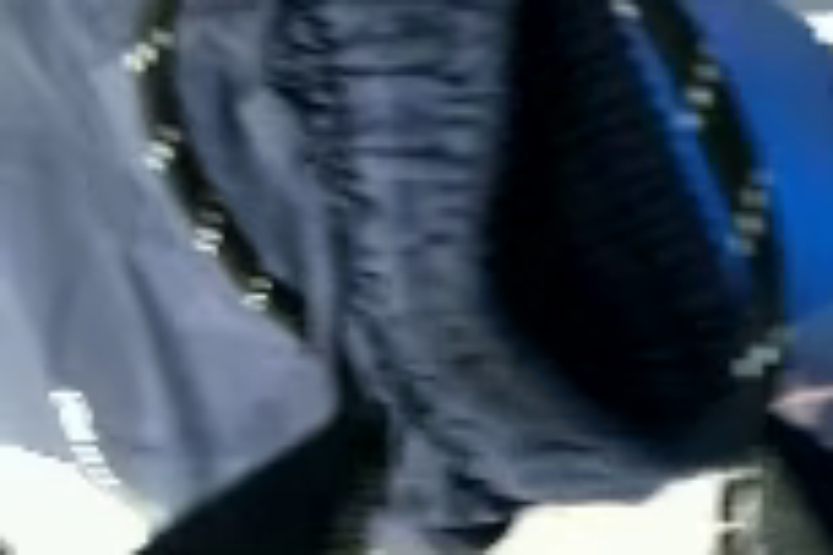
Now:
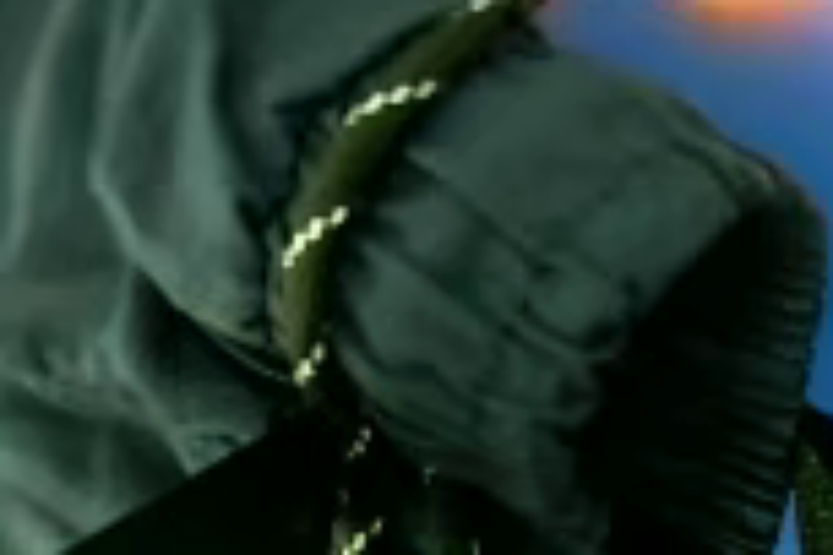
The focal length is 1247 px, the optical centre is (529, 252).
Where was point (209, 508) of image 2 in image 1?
on the gripper
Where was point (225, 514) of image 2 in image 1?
on the gripper
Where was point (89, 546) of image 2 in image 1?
on the gripper
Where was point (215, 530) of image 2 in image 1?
on the gripper
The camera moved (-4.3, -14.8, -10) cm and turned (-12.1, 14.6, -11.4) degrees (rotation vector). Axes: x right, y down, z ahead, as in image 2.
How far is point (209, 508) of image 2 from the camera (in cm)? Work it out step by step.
Match in image 1: it moves with the camera, so can't triangulate
Depth ≈ 11.8 cm
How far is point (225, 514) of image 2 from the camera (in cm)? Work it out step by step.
Match in image 1: it moves with the camera, so can't triangulate
Depth ≈ 11.7 cm
